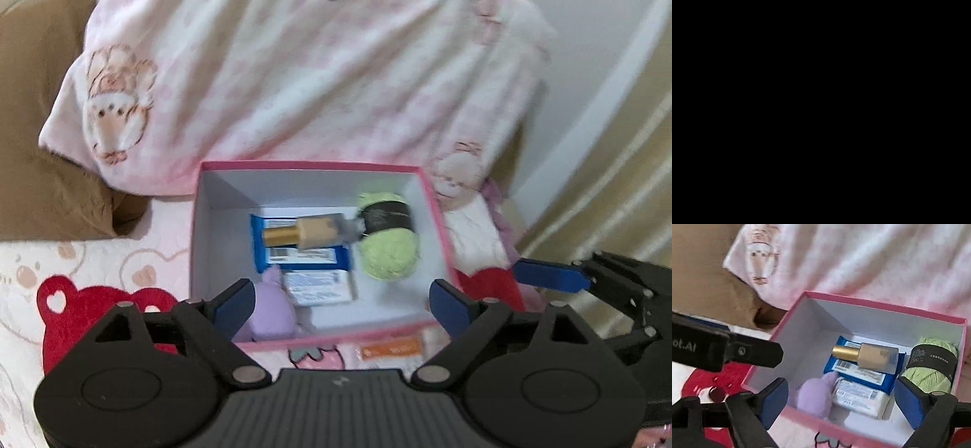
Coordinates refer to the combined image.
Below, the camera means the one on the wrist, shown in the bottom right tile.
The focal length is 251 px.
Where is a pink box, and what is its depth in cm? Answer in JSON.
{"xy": [961, 335], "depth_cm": 34.4}
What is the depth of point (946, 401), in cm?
8.8
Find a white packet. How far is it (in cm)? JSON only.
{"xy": [860, 396], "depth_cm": 37.7}
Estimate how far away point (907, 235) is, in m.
0.33
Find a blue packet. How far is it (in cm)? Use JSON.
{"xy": [860, 374], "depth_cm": 40.5}
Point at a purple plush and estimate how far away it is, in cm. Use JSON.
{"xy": [815, 393], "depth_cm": 37.3}
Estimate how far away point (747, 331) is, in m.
0.55
